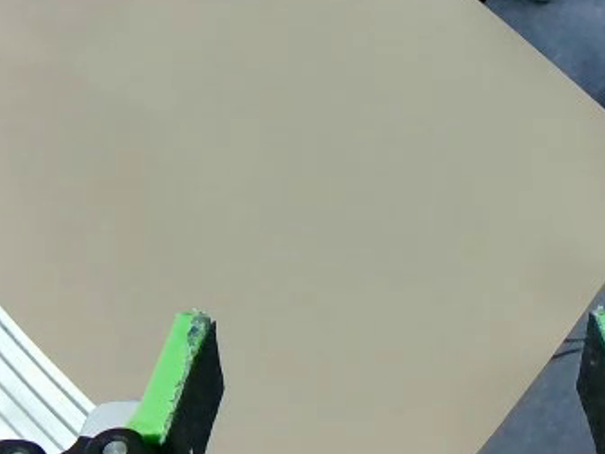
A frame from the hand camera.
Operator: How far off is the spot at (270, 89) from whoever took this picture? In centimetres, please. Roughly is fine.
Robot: Roughly 67 cm
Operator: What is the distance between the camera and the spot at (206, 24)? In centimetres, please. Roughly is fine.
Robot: Roughly 67 cm
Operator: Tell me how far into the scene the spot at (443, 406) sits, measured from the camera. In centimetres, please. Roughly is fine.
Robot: Roughly 63 cm
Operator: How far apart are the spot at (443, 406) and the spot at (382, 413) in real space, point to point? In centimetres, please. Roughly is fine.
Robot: Roughly 6 cm
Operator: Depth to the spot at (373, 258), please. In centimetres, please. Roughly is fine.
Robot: Roughly 65 cm
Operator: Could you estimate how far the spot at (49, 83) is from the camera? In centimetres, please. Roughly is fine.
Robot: Roughly 66 cm
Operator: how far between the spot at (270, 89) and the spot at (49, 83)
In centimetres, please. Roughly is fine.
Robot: Roughly 24 cm
